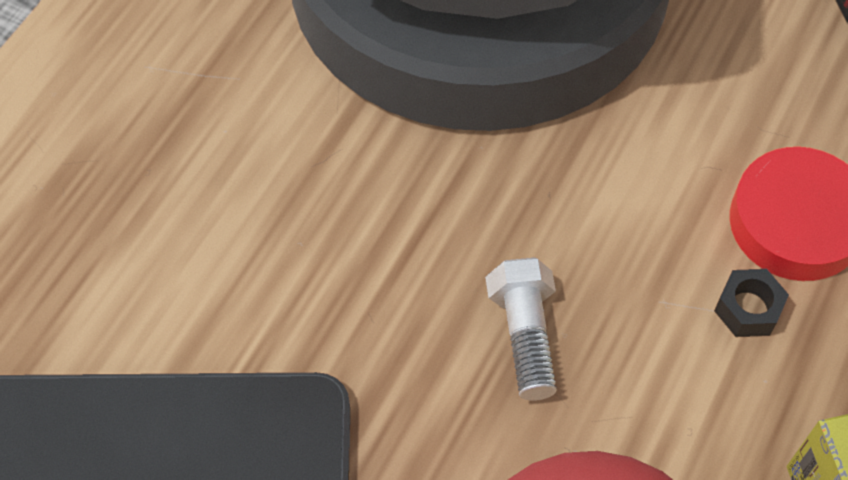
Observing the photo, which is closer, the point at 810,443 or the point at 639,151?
the point at 810,443

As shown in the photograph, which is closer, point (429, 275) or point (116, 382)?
point (116, 382)

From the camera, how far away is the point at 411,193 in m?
0.450

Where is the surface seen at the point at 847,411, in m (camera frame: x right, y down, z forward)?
(0.132, 0.053, 0.411)

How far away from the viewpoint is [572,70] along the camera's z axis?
43.7cm

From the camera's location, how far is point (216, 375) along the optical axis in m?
0.409

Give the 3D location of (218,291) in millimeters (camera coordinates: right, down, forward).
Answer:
(-67, 17, 432)

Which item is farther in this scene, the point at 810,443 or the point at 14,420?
the point at 14,420

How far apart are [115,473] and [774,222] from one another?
22.2 cm

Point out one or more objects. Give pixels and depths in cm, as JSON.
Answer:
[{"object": "nut", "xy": [757, 287], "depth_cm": 42.6}]

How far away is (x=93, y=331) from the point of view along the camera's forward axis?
1.396 ft

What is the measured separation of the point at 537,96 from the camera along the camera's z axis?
0.443 m

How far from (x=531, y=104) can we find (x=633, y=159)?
1.63 inches

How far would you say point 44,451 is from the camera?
15.64 inches

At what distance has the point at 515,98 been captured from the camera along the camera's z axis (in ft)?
1.449

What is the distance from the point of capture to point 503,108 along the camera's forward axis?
446 millimetres

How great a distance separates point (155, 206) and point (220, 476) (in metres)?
0.103

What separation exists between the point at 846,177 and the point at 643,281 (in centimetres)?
7.6
